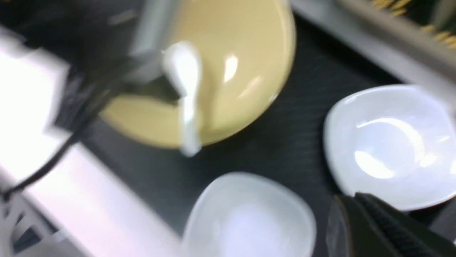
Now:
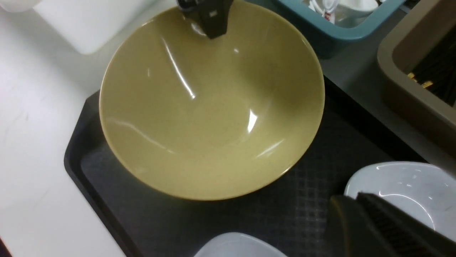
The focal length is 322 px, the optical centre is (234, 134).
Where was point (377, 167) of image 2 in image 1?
[356, 97]
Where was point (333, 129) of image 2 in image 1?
[314, 64]
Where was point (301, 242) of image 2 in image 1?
[293, 174]
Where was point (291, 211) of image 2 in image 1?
[281, 149]
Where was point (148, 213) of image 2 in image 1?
[155, 170]
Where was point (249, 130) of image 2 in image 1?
[232, 80]
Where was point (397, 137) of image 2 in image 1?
[376, 62]
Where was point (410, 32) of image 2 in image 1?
out of view
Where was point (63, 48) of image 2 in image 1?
hidden
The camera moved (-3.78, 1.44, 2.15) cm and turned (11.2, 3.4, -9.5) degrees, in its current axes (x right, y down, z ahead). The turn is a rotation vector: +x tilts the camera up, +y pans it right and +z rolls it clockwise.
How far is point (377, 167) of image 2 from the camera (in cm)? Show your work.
In image 1: (356, 97)
Lens distortion: small
Without the rotation = (356, 97) rotated by (-11.2, -3.4, 9.5) degrees = (334, 179)
Disparity in x = 334 - 377 = -43 px
Pixels from centre = 334 - 234 = 100 px
Depth = (focal length * move right - pixels from centre * move ahead) / disparity = (322 * (-3.78) - 100 * 2.15) / (-43) = (-1217.16 - 215) / (-43) = -1432.16 / (-43) = 33.3 cm
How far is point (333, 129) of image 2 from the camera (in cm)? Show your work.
In image 1: (314, 64)
Lens distortion: small
Without the rotation = (314, 64) rotated by (-11.2, -3.4, 9.5) degrees = (298, 140)
Disparity in x = 298 - 333 = -35 px
Pixels from centre = 298 - 234 = 64 px
Depth = (focal length * move right - pixels from centre * move ahead) / disparity = (322 * (-3.78) - 64 * 2.15) / (-35) = (-1217.16 - 137.6) / (-35) = -1354.76 / (-35) = 38.7 cm
